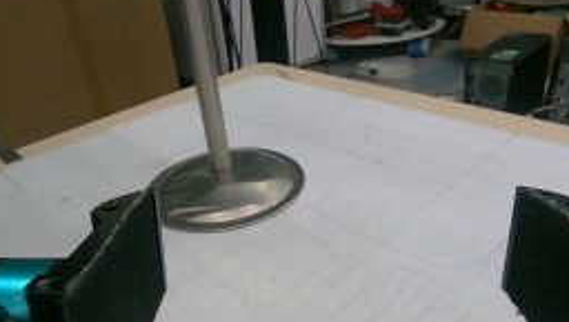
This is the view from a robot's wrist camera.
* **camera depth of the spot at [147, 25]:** 1.86 m
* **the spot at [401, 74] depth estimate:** 2.74 m
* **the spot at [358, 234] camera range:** 0.36 m
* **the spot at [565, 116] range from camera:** 1.71 m
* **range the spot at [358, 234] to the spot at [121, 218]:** 0.30 m
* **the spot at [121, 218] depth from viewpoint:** 0.08 m
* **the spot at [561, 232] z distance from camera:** 0.08 m
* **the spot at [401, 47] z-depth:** 3.14 m
